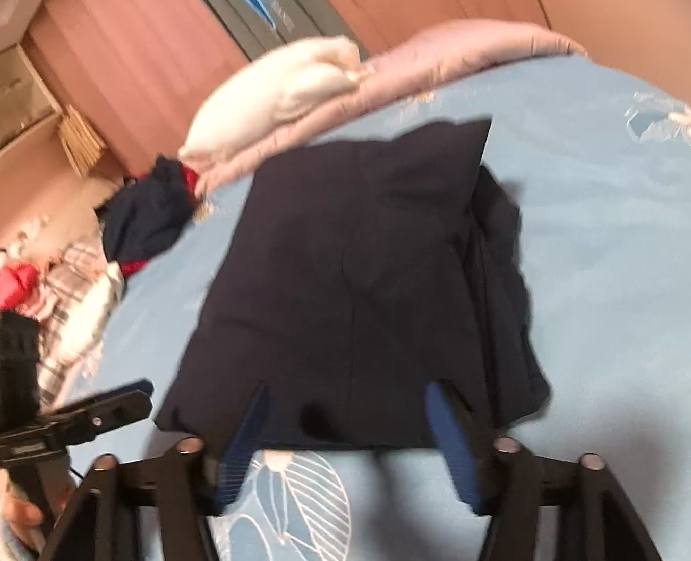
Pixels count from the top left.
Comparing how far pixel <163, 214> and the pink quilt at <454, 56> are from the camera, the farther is pixel <163, 214>.
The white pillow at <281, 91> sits 0.566 m from the camera.
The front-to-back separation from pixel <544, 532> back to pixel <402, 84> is 0.440 m.
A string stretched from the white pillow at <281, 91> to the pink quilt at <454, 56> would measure 0.355 m.
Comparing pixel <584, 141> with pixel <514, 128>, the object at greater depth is pixel <514, 128>.
